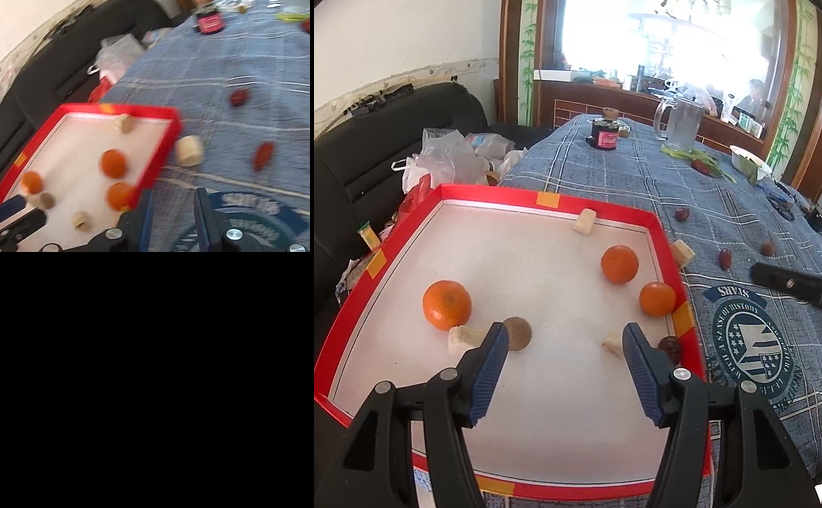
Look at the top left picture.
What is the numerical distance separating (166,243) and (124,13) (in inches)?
50.05

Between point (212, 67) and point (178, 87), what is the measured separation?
0.214ft

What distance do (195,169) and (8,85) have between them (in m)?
1.095

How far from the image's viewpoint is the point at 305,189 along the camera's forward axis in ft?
0.458

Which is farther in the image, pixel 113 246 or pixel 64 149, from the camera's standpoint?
pixel 64 149

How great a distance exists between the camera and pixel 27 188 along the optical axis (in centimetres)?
24.9

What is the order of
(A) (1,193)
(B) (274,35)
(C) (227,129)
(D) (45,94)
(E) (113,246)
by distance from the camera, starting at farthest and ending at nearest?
(D) (45,94) → (B) (274,35) → (A) (1,193) → (C) (227,129) → (E) (113,246)

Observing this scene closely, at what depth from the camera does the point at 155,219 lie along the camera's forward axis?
0.608 ft

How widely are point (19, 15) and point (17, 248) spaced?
4.434ft

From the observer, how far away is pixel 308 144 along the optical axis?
163mm

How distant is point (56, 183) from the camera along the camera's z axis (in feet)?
0.887

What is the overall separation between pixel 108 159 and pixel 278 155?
0.574ft

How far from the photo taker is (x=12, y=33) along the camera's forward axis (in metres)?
0.969

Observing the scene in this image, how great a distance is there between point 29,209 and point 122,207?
175 mm

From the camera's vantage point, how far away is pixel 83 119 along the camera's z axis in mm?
362

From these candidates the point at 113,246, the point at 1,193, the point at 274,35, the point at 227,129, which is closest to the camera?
the point at 113,246

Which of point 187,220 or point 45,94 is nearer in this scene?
point 187,220

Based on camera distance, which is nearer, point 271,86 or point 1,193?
point 271,86

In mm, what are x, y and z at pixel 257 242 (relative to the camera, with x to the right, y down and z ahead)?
(39, 44, 64)

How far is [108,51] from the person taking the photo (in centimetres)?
78.8

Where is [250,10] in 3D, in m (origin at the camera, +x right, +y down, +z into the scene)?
(0.236, -0.304, 0.440)

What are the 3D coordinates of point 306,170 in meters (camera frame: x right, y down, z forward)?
(0.136, 0.037, 0.150)

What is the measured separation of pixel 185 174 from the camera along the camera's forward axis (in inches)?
8.18
